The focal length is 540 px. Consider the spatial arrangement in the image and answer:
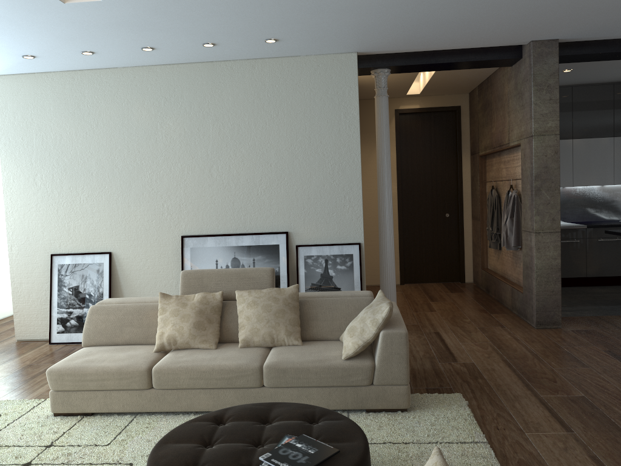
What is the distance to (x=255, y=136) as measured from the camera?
228 inches

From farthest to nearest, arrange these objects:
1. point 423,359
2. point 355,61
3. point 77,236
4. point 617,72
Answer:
point 617,72 > point 77,236 > point 355,61 > point 423,359

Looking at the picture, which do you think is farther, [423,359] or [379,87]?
[379,87]

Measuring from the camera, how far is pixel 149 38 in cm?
486

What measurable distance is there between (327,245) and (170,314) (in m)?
2.11

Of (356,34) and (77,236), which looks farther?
(77,236)

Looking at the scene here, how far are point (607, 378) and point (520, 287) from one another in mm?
2284

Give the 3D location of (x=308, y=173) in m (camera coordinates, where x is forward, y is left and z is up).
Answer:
(5.78, 0.02, 0.64)

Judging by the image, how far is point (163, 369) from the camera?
376 centimetres

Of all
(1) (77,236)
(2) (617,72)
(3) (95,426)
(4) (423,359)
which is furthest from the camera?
(2) (617,72)

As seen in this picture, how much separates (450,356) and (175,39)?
3834 mm

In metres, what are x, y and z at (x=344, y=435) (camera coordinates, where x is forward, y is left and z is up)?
(2.60, -0.17, -0.98)

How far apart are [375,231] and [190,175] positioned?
12.2 feet

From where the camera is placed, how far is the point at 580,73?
729 cm

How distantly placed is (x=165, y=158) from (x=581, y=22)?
14.2 ft

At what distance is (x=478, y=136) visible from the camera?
7933 mm

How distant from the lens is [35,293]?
241 inches

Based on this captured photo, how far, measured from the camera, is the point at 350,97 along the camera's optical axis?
18.7ft

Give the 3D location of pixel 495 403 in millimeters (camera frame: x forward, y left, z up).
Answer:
(3805, -1306, -1203)

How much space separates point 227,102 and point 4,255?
4.67 m

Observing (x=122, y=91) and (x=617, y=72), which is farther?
(x=617, y=72)

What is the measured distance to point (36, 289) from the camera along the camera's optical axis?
6.11 meters

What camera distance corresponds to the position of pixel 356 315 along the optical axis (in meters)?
4.21
